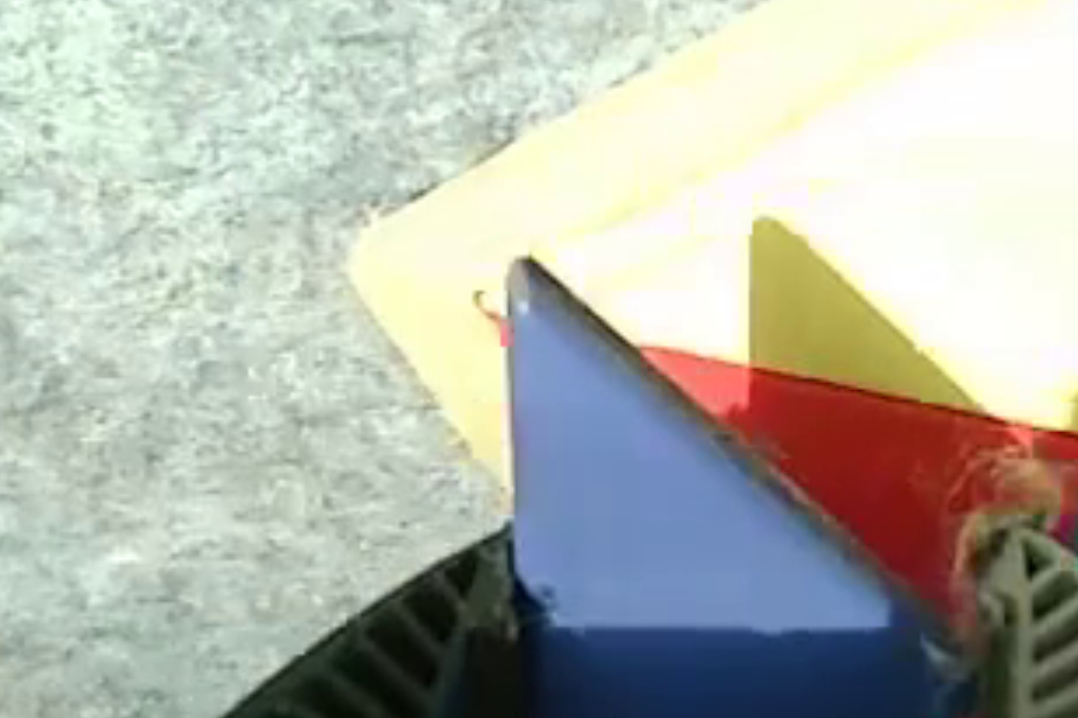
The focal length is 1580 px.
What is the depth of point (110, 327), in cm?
17.6
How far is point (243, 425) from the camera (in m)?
0.181
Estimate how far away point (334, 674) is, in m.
0.109
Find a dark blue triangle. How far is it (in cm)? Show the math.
Position in the image: (656, 628)
Edges: (531, 644), (940, 625)
Size in pixels = √((940 − 531)² + (644 − 625)²) = 409 px
Real size ≈ 3.1 cm
Depth = focal length × real size ÷ size in pixels = 1580 × 3.1 ÷ 409 = 12.0 cm
